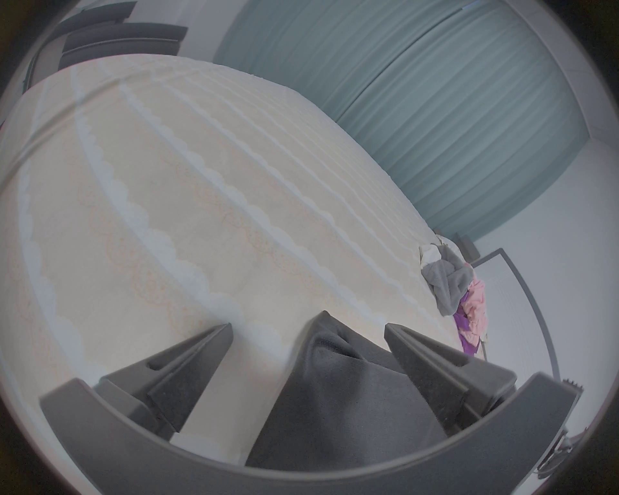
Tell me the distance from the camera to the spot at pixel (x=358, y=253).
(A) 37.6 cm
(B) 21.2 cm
B
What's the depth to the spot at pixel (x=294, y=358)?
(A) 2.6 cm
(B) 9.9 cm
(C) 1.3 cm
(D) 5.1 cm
B
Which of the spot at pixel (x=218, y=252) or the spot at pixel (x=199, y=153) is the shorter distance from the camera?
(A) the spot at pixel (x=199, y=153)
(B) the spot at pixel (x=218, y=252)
B
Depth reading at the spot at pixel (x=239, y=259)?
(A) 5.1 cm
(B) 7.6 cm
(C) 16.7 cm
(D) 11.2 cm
D
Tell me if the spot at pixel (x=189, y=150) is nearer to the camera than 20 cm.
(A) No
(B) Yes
B
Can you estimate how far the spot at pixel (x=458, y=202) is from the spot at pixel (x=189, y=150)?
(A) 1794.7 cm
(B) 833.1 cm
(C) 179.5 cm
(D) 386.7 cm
C
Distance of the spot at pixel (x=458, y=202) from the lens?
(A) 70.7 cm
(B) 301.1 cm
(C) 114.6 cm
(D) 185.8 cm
C
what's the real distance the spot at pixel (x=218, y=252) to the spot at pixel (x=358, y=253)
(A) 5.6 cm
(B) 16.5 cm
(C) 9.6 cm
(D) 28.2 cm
B
